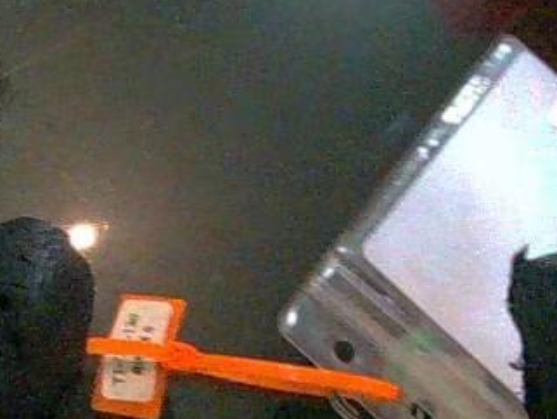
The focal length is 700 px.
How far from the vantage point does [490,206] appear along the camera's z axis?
0.157 metres

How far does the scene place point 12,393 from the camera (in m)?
0.068

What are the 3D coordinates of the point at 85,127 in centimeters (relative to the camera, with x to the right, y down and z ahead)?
(-4.1, -1.7, 14.7)

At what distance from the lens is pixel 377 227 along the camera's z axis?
14.9 centimetres

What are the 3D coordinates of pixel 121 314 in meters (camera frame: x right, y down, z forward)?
(-0.030, 0.020, 0.132)

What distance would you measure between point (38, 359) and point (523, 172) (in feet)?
0.407

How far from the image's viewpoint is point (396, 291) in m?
0.144

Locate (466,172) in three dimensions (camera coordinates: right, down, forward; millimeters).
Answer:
(42, -8, 159)

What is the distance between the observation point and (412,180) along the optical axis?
0.156 meters

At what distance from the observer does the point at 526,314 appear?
0.324 feet

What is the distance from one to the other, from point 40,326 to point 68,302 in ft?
0.035

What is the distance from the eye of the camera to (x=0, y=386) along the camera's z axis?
0.067 metres

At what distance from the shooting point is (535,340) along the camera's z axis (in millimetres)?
96

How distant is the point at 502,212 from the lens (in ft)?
0.518
